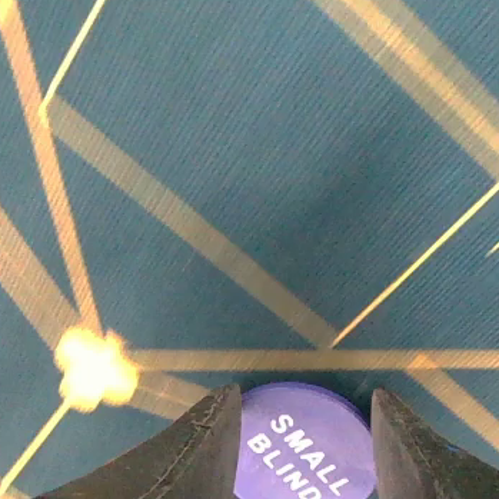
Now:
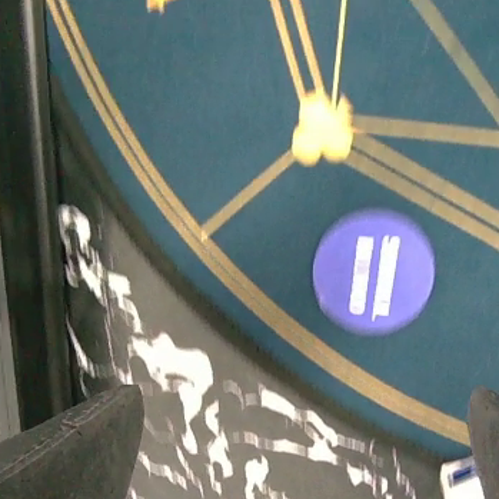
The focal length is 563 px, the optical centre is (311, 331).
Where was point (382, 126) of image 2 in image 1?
[168, 360]
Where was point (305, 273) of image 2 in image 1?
out of view
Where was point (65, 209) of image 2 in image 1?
out of view
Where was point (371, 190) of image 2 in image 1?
hidden
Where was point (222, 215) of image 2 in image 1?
[13, 471]
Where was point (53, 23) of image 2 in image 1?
out of view
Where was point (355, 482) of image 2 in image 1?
out of view
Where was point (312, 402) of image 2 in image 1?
out of view
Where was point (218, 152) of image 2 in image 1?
out of view
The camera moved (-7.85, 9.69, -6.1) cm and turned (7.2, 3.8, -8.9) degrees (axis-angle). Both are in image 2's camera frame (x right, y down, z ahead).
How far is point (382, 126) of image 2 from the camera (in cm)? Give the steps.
Match in image 1: (168, 360)
Lens distortion: small
Corrected for the turn = (168, 360) rotated by (-7.2, -3.8, 8.9) degrees = (117, 406)
Parallax in y = 406 - 126 = 280 px
Pixels from centre = 406 - 331 = 75 px
Depth = (focal length × move down - pixels from centre × move ahead) / parallax = (563 × 9.69 - 75 × (-6.1)) / 280 = (5455.47 - (-457.5)) / 280 = 5912.97 / 280 = 21.1 cm
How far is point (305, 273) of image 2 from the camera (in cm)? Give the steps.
Match in image 1: out of view, so can't triangulate
Estimated depth ≈ 23.1 cm
